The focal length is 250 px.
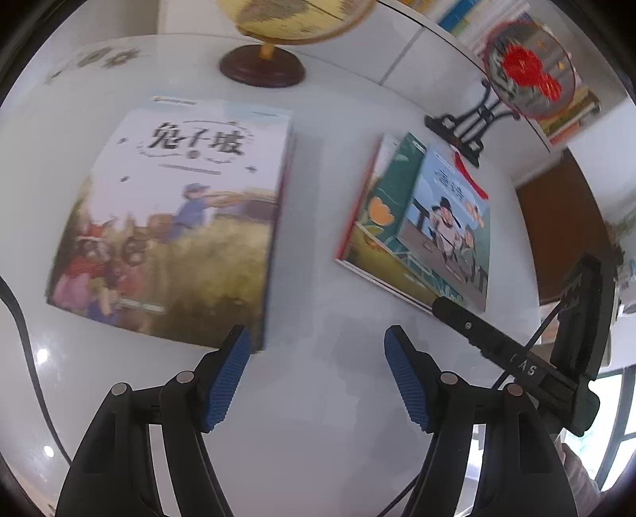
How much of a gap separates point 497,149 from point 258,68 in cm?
58.1

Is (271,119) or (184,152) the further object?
(271,119)

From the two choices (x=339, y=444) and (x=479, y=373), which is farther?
(x=479, y=373)

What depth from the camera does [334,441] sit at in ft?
0.558

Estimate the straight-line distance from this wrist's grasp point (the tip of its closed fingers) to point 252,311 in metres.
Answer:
0.043

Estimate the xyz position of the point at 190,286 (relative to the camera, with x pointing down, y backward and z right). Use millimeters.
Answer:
(14, -139, -78)

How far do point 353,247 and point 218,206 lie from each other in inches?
4.85

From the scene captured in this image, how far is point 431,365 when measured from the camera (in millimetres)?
79

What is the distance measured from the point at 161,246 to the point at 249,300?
0.070 meters

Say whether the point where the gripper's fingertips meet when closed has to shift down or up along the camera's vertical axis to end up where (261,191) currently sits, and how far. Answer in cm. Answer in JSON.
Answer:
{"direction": "up", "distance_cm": 8.9}

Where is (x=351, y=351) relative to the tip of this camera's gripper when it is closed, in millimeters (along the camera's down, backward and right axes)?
(41, -71, 31)

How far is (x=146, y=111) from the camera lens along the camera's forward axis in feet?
0.512

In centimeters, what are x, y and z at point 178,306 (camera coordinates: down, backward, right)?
(2.6, -13.2, -8.4)

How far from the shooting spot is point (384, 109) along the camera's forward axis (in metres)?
0.350

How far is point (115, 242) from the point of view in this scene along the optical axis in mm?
124

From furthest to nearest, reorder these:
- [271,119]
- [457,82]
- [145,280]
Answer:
[457,82] > [271,119] > [145,280]

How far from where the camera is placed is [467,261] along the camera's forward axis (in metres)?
0.269

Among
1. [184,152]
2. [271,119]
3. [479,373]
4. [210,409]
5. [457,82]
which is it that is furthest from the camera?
[457,82]

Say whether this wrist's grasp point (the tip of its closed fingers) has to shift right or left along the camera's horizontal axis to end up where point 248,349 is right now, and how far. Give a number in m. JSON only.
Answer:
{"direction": "left", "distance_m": 0.032}

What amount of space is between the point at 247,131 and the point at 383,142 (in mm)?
189

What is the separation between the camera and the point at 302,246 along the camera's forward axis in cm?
21.7

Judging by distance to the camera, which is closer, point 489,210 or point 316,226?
point 316,226

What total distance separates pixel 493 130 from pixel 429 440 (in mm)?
630

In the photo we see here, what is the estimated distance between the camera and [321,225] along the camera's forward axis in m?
0.230

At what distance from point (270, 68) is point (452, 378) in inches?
15.55

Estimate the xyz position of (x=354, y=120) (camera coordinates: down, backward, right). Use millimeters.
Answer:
(-207, -306, 56)

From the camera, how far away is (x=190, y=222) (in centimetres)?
15.0
